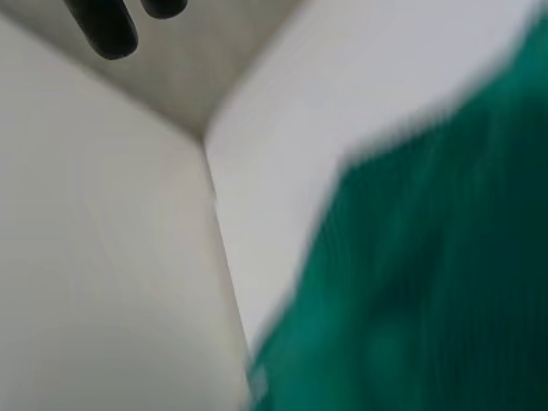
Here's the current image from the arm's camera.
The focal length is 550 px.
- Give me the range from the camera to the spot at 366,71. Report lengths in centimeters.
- 41.6 cm
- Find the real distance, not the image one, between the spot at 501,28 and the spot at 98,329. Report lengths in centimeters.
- 29.3 cm
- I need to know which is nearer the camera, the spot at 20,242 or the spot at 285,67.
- the spot at 20,242
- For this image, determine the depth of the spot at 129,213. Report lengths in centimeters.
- 42.6 cm
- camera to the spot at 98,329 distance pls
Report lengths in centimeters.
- 32.7 cm
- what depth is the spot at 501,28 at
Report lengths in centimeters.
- 31.1 cm
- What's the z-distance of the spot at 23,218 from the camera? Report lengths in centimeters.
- 35.7 cm
